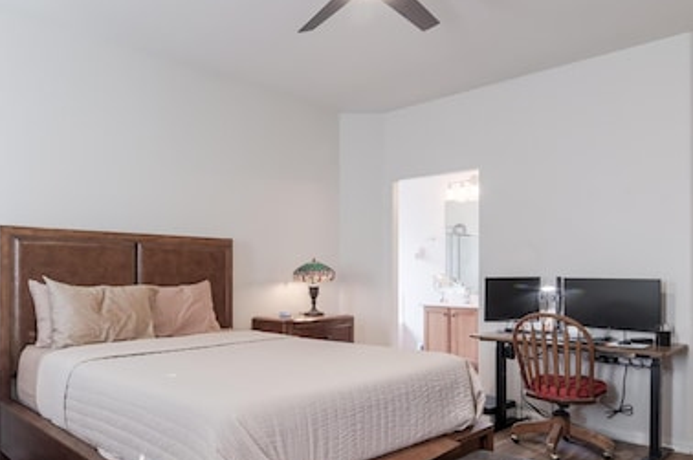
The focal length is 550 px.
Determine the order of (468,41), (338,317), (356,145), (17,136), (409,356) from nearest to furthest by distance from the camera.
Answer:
(409,356) < (17,136) < (468,41) < (338,317) < (356,145)

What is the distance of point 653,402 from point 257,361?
2.58 meters

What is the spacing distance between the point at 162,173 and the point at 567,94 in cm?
318

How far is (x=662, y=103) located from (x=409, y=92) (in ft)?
6.36

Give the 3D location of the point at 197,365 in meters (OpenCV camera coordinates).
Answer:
(-0.69, 0.63, 2.44)

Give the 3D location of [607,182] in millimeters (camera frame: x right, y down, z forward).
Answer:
(1892, -336, 4263)

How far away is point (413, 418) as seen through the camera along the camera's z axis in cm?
237

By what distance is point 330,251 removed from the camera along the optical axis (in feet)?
17.7

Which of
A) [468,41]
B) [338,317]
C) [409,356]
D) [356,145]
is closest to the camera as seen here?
[409,356]

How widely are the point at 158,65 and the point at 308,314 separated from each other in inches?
94.1

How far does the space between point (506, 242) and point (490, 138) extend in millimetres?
917

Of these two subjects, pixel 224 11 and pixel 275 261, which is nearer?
pixel 224 11

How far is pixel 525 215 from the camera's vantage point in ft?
15.3

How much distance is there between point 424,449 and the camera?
2.36 metres

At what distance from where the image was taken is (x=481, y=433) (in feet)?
8.95

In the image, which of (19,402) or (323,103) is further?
(323,103)

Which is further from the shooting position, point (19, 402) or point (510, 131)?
point (510, 131)

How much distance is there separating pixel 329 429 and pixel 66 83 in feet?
9.69

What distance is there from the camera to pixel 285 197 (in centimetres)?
499

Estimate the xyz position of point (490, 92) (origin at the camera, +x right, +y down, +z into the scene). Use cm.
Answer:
(121, -117, 494)

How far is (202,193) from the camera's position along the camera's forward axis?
4.32m

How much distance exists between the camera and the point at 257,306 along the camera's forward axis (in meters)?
4.69

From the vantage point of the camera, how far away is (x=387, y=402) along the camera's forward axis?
2.26 m
